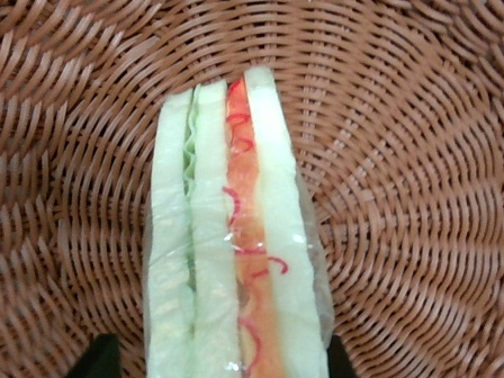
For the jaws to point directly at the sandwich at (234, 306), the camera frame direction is up.
